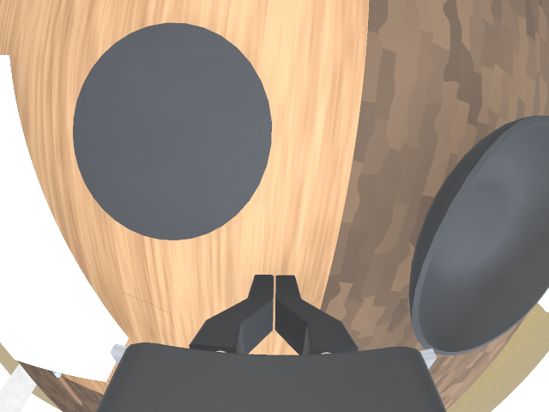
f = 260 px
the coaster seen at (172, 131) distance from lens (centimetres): 9.7
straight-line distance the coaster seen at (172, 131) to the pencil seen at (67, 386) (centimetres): 35.2
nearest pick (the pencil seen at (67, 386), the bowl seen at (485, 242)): bowl
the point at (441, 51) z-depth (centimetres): 8.7
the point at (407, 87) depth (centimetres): 9.4
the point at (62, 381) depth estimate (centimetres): 18.5
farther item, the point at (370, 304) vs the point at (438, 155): point at (370, 304)
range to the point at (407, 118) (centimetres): 9.9
